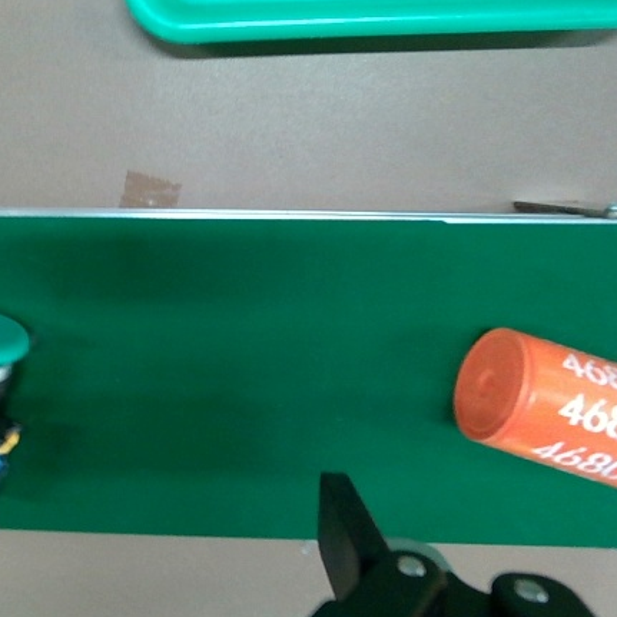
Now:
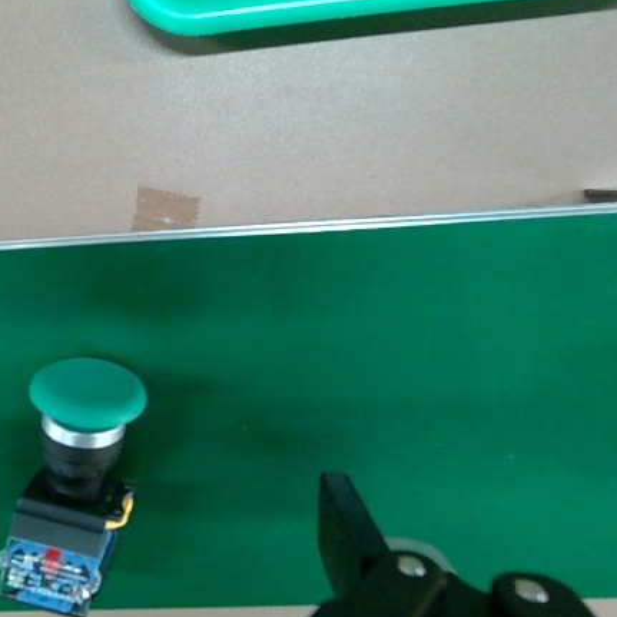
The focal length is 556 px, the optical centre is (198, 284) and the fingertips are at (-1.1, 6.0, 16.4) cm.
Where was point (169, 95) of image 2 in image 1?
[159, 92]
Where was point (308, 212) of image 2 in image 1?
[275, 203]
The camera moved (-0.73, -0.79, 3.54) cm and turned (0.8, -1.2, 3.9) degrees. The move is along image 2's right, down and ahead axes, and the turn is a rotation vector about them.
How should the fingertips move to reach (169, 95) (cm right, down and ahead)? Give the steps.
Match in image 1: (159, 92)
Lens distortion: small
Without the rotation = (159, 92) rotated by (-0.8, 1.2, -3.9) degrees = (158, 104)
Shift in x = 158 - 169 = -11 px
Pixels from centre = 158 - 198 = -40 px
Depth = (focal length * move right - pixels from centre * move ahead) / shift = (556 * (-0.73) - (-40) * 3.54) / (-11) = (-405.88 - (-141.6)) / (-11) = -264.28 / (-11) = 24.0 cm
Right of the camera = (x - centre x) * depth / focal length = (169 - 198) * 24.0 / 556 = -1.3 cm
Down from the camera = (y - centre y) * depth / focal length = (95 - 284) * 24.0 / 556 = -8.2 cm
From the fingertips = (right, down, depth) - fingertips = (-1.3, -8.2, 24.0) - (-1.1, 6.0, 16.4) = (-0.2, -14.2, 7.6) cm
Would the fingertips close on that exact spot? no
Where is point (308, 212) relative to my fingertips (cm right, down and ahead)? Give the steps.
Match in image 1: (275, 203)
Lens distortion: small
Without the rotation = (275, 203) rotated by (-0.8, 1.2, -3.9) degrees = (281, 205)
Shift in x = 281 - 308 = -27 px
Pixels from centre = 281 - 198 = 83 px
Depth = (focal length * move right - pixels from centre * move ahead) / shift = (556 * (-0.73) - 83 * 3.54) / (-27) = (-405.88 - 293.82) / (-27) = -699.7 / (-27) = 25.9 cm
Right of the camera = (x - centre x) * depth / focal length = (308 - 198) * 25.9 / 556 = 5.1 cm
Down from the camera = (y - centre y) * depth / focal length = (212 - 284) * 25.9 / 556 = -3.4 cm
From the fingertips = (right, down, depth) - fingertips = (5.1, -3.4, 25.9) - (-1.1, 6.0, 16.4) = (6.2, -9.4, 9.5) cm
Would the fingertips close on that exact spot? no
